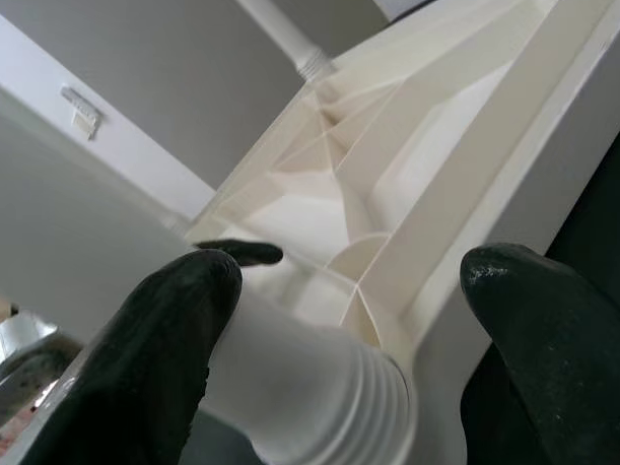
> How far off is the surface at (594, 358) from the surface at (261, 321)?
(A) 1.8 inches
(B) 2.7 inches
B
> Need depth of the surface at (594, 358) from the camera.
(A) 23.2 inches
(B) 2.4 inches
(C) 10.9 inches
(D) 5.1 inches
B
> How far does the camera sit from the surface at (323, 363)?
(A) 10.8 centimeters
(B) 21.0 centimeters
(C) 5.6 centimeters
A
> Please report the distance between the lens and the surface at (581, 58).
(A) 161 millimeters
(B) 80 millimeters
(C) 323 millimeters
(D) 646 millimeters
A
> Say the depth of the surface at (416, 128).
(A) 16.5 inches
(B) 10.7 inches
B
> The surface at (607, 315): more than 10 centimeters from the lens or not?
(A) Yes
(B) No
B
